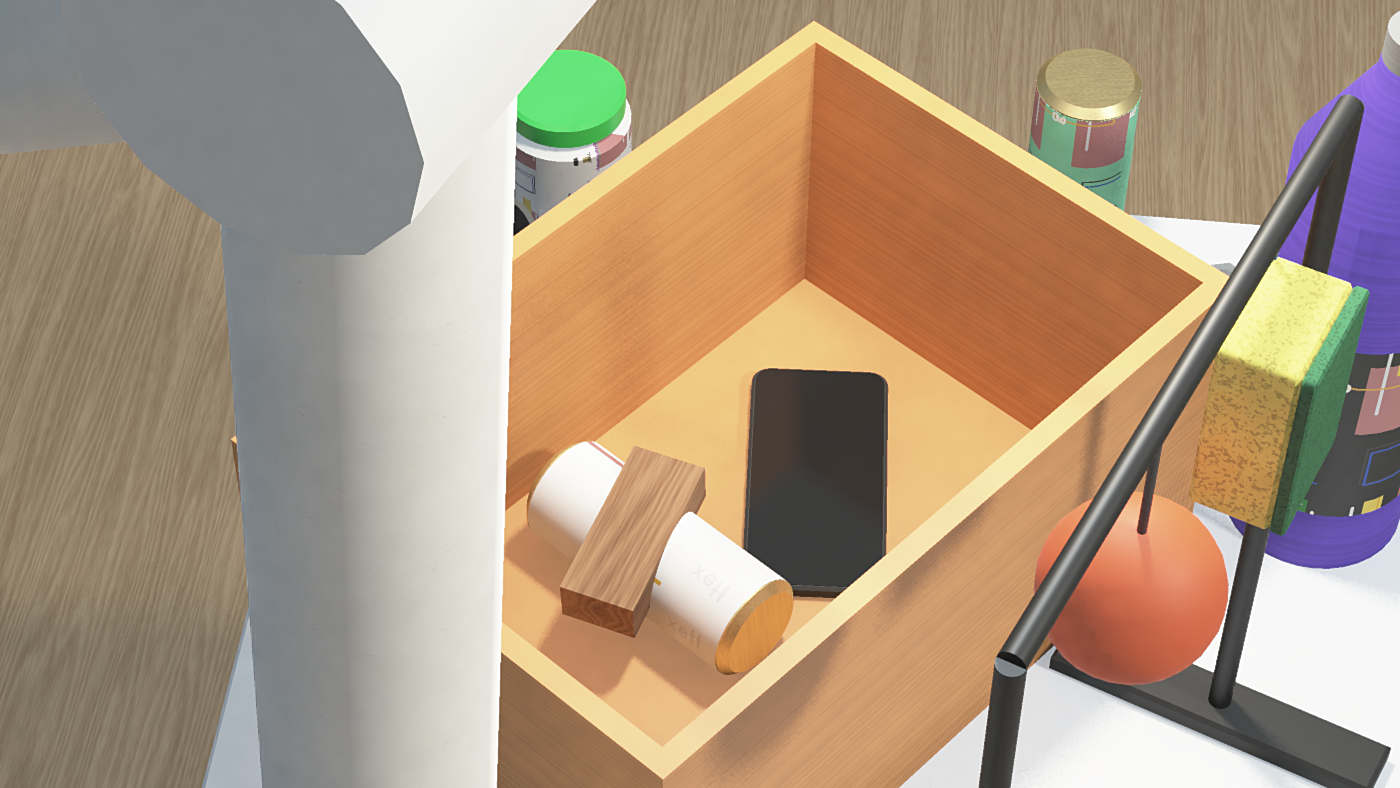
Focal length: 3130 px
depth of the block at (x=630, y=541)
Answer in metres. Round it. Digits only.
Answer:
1.5
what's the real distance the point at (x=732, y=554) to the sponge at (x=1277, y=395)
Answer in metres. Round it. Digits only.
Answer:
0.4
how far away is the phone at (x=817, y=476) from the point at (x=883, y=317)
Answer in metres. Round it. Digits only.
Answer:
0.1
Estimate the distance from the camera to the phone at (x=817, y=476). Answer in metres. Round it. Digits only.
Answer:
1.6
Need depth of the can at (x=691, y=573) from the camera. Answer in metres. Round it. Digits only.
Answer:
1.5
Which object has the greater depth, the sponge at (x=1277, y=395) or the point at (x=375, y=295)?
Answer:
sponge at (x=1277, y=395)
